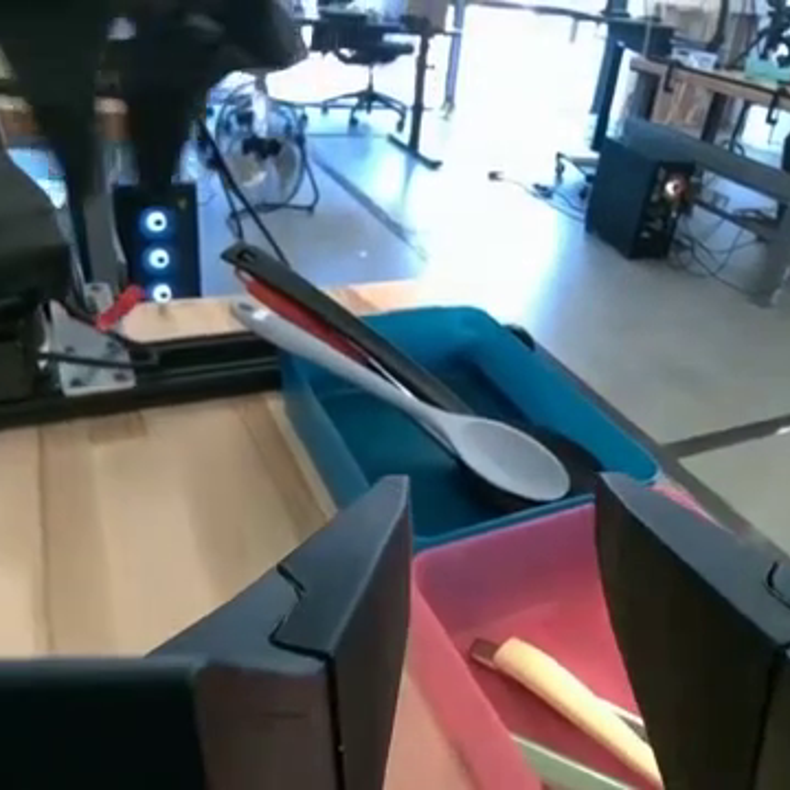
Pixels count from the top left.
How far is the fingertip position from the white spoon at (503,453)?
My estimate: 382 millimetres.
